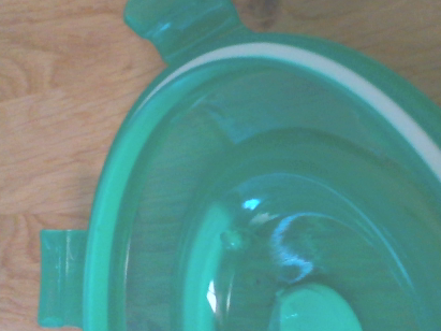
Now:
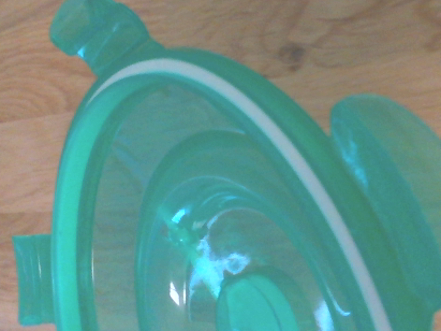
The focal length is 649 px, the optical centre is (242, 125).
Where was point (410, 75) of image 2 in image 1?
[415, 24]
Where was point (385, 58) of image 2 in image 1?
[381, 1]
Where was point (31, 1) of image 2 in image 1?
out of view
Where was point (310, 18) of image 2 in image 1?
out of view
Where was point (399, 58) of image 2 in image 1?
[400, 0]
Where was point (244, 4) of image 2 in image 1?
out of view
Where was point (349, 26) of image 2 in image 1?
out of view
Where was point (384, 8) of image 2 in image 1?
out of view
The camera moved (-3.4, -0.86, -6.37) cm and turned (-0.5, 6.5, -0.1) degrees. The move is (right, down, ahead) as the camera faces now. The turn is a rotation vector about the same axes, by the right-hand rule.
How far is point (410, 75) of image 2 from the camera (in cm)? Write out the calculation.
Same point in image 1: (415, 24)
Lens distortion: small
With the camera's turn undone = (415, 24) rotated by (0.5, -6.5, 0.1) degrees = (338, 21)
Parallax in x = 338 − 410 = -72 px
Pixels from centre = 338 − 242 = 96 px
Depth = (focal length × move right − pixels from centre × move ahead) / parallax = (649 × (-3.4) − 96 × (-6.37)) / (-72) = (-2206.6 − (-611.52)) / (-72) = -1595.08 / (-72) = 22.2 cm
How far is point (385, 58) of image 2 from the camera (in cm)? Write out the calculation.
Same point in image 1: (381, 1)
Lens distortion: small
With the camera's turn undone = (381, 1) rotated by (0.5, -6.5, 0.1) degrees = (306, -2)
Parallax in x = 306 − 385 = -79 px
Pixels from centre = 306 − 242 = 64 px
Depth = (focal length × move right − pixels from centre × move ahead) / parallax = (649 × (-3.4) − 64 × (-6.37)) / (-79) = (-2206.6 − (-407.68)) / (-79) = -1798.92 / (-79) = 22.8 cm
